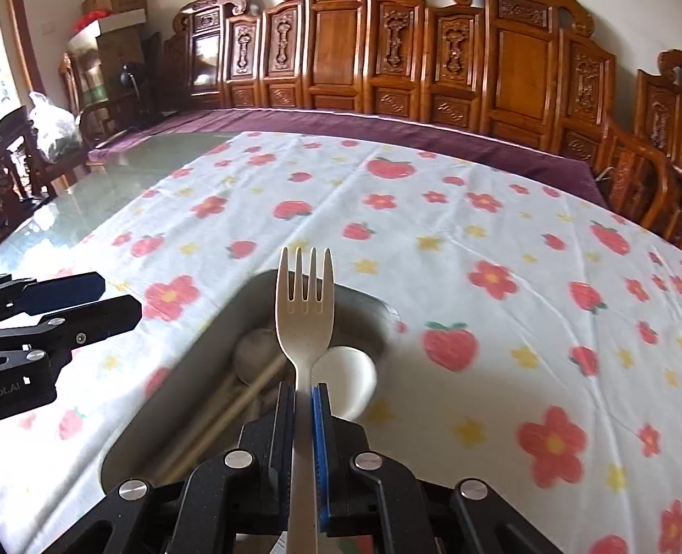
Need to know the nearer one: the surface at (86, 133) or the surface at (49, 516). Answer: the surface at (49, 516)
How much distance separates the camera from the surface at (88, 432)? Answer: 8.0 in
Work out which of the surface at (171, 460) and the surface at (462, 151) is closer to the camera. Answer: the surface at (171, 460)
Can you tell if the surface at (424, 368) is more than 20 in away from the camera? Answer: no
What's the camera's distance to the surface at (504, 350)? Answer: 10.6 in
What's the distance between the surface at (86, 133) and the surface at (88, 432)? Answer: 65.7 in
